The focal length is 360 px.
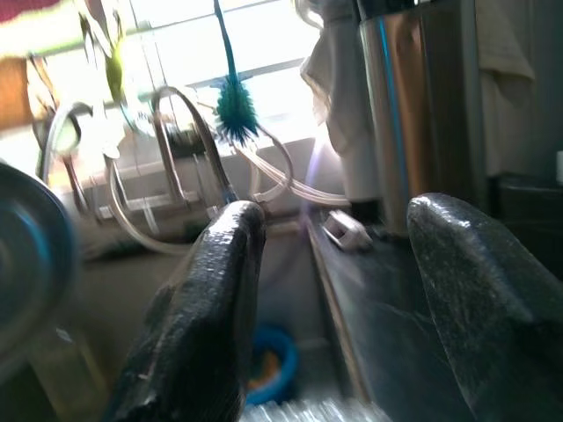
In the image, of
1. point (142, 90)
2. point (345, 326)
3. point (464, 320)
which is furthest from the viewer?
point (142, 90)

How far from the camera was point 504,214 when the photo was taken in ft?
1.257

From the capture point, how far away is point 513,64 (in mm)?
405

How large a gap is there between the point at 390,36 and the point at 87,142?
1.721 ft

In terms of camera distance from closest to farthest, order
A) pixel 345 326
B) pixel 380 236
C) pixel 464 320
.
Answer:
1. pixel 464 320
2. pixel 345 326
3. pixel 380 236

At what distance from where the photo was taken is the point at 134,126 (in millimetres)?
542

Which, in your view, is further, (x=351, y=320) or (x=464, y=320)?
(x=351, y=320)

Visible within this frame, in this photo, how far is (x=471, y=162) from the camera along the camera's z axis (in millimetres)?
344

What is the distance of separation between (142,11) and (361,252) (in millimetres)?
497

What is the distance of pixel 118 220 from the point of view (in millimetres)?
552

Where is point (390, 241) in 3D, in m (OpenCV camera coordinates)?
(0.123, 0.040, 0.382)

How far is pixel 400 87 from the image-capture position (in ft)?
1.111

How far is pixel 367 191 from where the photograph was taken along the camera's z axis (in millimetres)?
460

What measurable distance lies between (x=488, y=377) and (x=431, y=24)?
33.9cm

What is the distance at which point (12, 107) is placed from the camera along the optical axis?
1.922ft

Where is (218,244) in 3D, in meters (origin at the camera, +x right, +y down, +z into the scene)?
(-0.012, 0.008, 0.068)

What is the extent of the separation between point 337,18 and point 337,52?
0.132ft

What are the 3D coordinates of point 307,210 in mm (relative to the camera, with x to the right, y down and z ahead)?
(45, 9, 546)

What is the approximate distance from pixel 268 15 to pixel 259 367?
1.807ft

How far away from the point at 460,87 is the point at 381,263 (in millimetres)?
186

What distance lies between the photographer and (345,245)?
389 millimetres

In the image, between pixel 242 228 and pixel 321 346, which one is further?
pixel 321 346

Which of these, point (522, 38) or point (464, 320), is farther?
point (522, 38)
